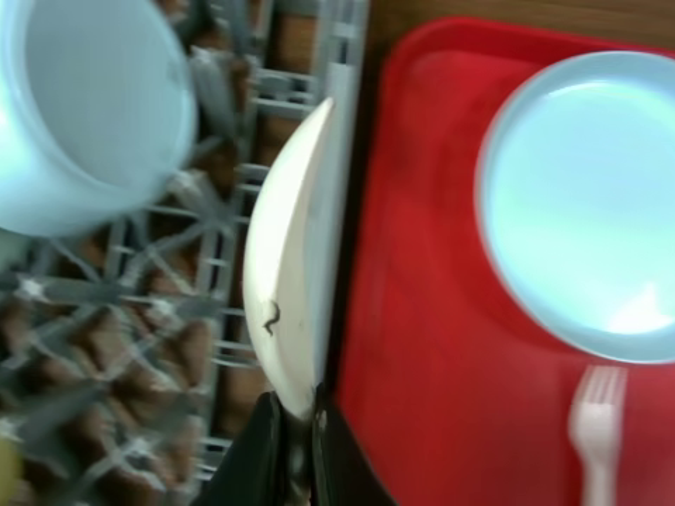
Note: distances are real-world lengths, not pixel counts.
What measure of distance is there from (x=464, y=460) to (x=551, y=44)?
260 mm

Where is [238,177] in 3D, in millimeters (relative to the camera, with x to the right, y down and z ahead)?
(-57, -43, 255)

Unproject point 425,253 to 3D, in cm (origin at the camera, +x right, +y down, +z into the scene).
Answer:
(5.2, 0.0, 28.1)

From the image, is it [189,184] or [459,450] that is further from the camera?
[459,450]

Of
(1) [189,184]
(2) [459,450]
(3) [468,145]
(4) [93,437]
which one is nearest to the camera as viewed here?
(1) [189,184]

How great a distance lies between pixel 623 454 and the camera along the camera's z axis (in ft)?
0.922

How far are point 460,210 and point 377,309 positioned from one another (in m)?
0.080

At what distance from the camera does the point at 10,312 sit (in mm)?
249

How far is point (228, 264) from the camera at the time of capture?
0.829 ft

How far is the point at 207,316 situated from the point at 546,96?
0.241 meters

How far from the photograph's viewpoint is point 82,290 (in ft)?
0.645

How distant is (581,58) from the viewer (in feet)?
0.934

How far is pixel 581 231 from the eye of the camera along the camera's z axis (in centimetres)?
29.1

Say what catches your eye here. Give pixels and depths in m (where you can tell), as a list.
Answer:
- rack [335,169]
- white spoon [283,302]: 0.085 m

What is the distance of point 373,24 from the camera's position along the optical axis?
29.5 centimetres

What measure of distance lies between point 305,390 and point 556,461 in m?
0.250

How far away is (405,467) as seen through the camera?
0.265m

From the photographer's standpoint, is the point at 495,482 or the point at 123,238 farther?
the point at 495,482
